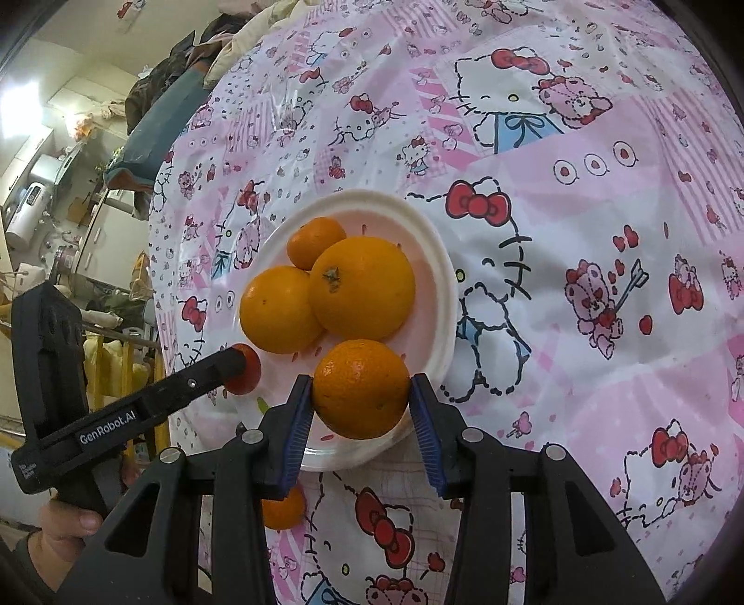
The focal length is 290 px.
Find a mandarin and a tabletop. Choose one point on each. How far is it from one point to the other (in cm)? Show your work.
Mandarin: at (362, 388), depth ≈ 10.3 cm
Tabletop: at (581, 242), depth ≈ 11.0 cm
Offset in the image plane ≈ 12.7 cm
Depth offset = 11.0 − 10.3 = 0.7 cm
Total distance = √(offset in the image plane² + depth offset²) = √(12.7² + 0.7²) = 12.7 cm
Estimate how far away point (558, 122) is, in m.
0.122
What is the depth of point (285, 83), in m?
0.327
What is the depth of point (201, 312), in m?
0.310
